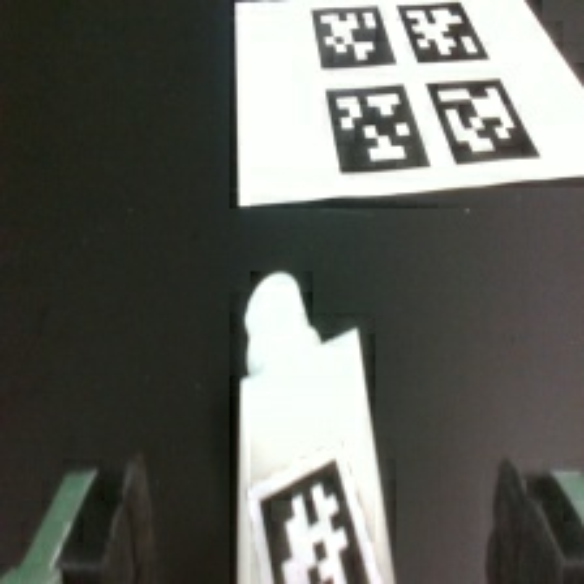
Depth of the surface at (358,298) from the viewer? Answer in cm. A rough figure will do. roughly 17 centimetres
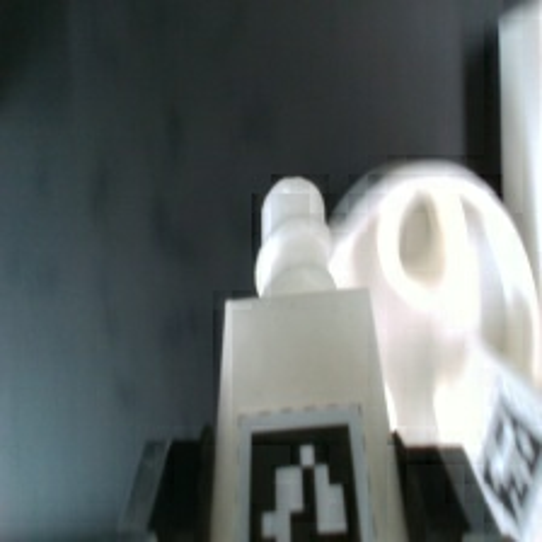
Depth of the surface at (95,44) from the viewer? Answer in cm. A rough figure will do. roughly 19 centimetres
